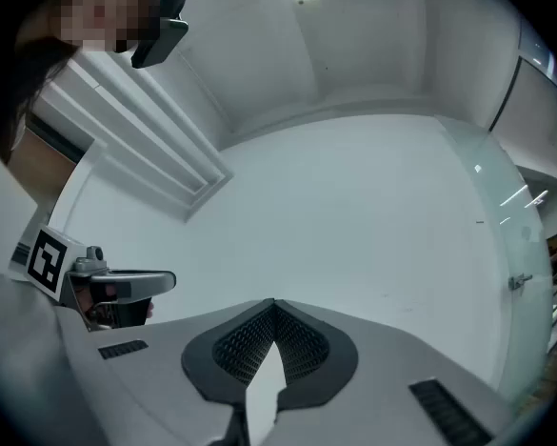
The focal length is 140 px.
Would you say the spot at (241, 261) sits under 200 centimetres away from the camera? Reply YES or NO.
YES.
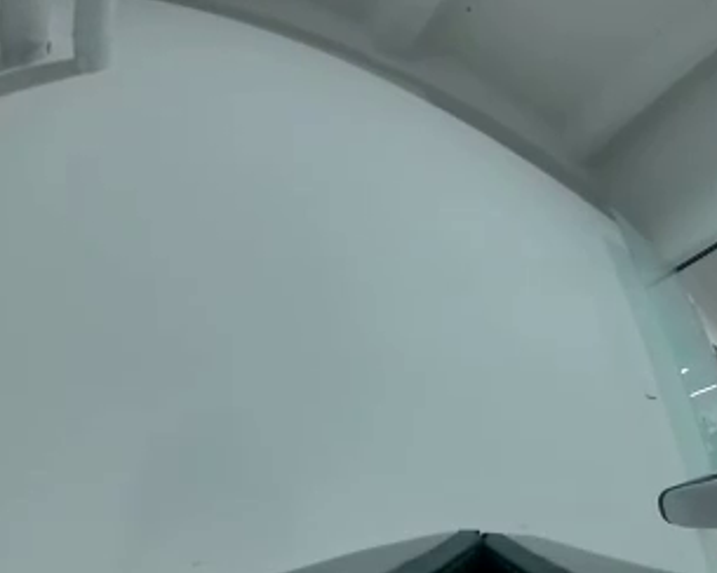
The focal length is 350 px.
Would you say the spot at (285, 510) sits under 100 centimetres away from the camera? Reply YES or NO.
YES.
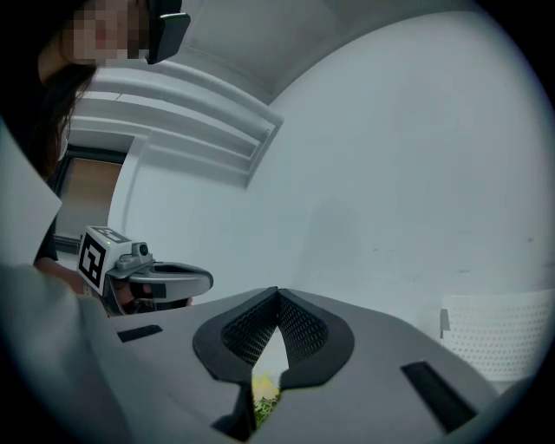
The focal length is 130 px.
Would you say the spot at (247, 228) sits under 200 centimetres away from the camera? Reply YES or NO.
YES.
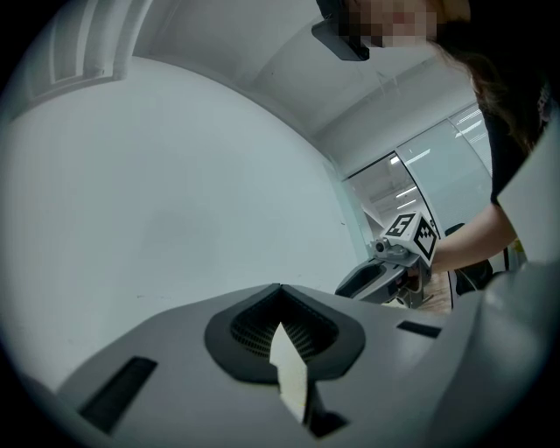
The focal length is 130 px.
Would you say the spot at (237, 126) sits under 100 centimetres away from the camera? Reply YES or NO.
YES.
